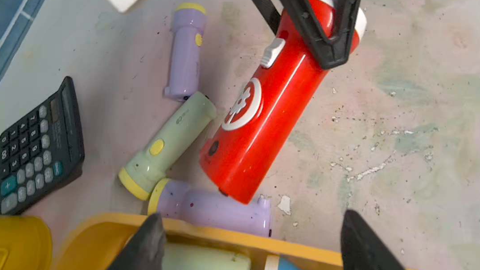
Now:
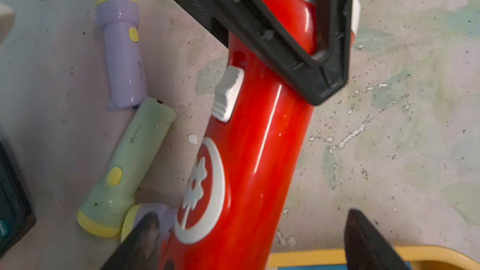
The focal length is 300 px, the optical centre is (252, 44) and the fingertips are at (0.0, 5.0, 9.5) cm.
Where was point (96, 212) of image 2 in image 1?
[135, 172]
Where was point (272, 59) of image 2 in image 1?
[305, 30]
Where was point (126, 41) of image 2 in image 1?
[191, 43]
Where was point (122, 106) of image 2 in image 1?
[175, 94]
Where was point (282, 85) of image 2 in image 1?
[306, 54]
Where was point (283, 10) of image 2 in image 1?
[316, 8]
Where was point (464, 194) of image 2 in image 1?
[476, 257]
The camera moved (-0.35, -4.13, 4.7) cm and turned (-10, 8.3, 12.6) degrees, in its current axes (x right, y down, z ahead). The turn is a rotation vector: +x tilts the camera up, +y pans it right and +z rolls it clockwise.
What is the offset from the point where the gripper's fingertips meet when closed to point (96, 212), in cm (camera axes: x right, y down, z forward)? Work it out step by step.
In image 1: (135, 172)
Lens distortion: small
Corrected for the turn = (135, 172) rotated by (10, -8.3, -12.6) degrees = (118, 146)
Disparity in y = 146 − 212 = -66 px
Pixels from centre = 146 − 44 = 102 px
Depth = (focal length × move down − pixels from centre × move ahead) / disparity = (300 × (-4.13) − 102 × 4.7) / (-66) = (-1239 − 479.4) / (-66) = -1718.4 / (-66) = 26.0 cm
Right of the camera ≈ -13.5 cm
Down from the camera ≈ 13.6 cm
From the fingertips = (right, down, depth) − fingertips = (-13.5, 13.6, 26.0) − (0.0, 5.0, 9.5) = (-13.5, 8.6, 16.5) cm
Between the fingers? no
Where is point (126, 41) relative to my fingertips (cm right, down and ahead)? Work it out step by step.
In image 1: (191, 43)
Lens distortion: small
Corrected for the turn = (191, 43) rotated by (10, -8.3, -12.6) degrees = (139, 8)
Disparity in y = 8 − 41 = -33 px
Pixels from centre = 8 − 44 = -36 px
Depth = (focal length × move down − pixels from centre × move ahead) / disparity = (300 × (-4.13) − (-36) × 4.7) / (-33) = (-1239 − (-169.2)) / (-33) = -1069.8 / (-33) = 32.4 cm
Right of the camera = (x − centre x) × depth / focal length = (126 − 252) × 32.4 / 300 = -13.6 cm
Down from the camera = (y − centre y) × depth / focal length = (41 − 44) × 32.4 / 300 = -0.3 cm
From the fingertips = (right, down, depth) − fingertips = (-13.6, -0.3, 32.4) − (0.0, 5.0, 9.5) = (-13.6, -5.3, 22.9) cm
Between the fingers? no
